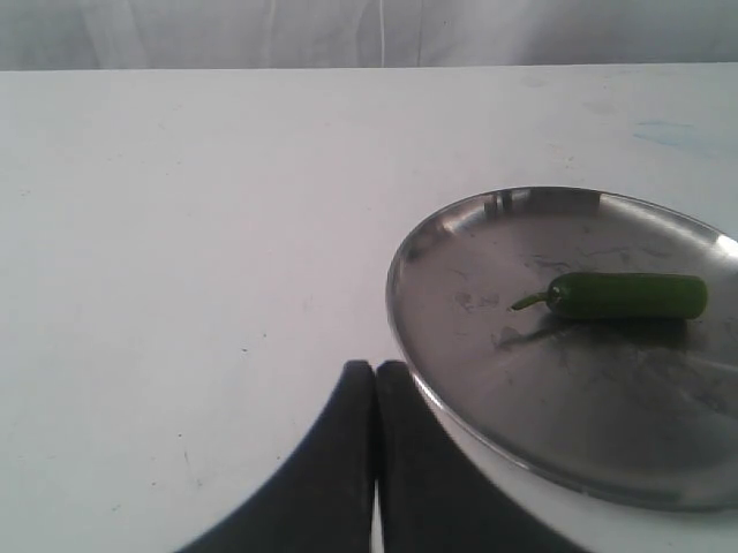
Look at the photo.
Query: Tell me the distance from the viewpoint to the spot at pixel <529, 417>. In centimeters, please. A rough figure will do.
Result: 29 centimeters
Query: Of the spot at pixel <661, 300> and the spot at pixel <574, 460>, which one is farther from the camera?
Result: the spot at pixel <661, 300>
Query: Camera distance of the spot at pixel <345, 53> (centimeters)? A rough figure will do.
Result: 73 centimeters
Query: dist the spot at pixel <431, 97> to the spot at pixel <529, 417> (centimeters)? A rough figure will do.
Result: 45 centimeters
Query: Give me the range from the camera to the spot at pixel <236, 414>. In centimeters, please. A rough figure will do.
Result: 28 centimeters
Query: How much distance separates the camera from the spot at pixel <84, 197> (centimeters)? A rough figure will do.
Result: 45 centimeters
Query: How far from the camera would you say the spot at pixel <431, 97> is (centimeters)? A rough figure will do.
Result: 66 centimeters
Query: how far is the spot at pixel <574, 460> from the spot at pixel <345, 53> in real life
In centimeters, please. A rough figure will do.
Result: 60 centimeters
